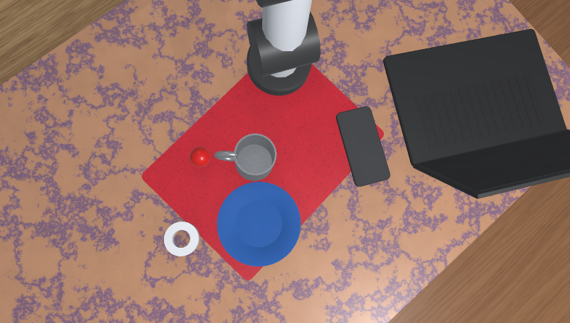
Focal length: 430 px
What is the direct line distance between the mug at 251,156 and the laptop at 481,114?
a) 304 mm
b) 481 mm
b
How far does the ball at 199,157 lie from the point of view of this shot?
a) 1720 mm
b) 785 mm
b
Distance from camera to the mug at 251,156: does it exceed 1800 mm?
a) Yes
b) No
b
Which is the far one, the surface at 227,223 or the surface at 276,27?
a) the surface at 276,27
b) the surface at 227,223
b
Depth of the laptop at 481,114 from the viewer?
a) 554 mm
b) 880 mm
b
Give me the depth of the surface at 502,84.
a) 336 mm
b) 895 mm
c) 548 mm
b
